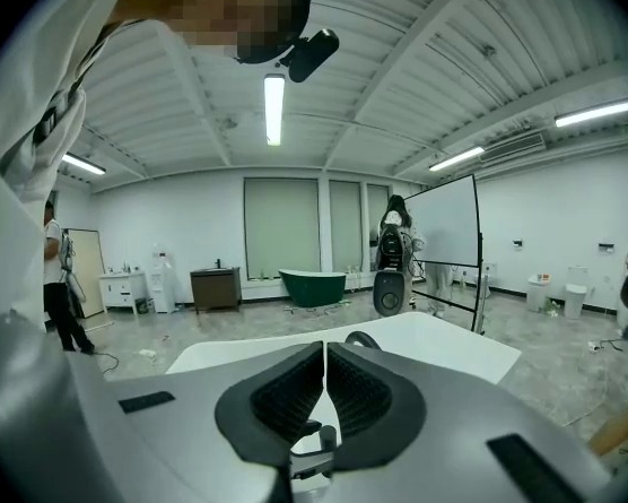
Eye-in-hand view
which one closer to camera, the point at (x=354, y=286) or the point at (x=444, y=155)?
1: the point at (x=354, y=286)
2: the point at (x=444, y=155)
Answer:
2
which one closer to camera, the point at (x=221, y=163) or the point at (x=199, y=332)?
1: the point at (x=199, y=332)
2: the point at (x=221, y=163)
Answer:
1
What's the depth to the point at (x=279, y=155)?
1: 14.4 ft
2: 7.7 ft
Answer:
1
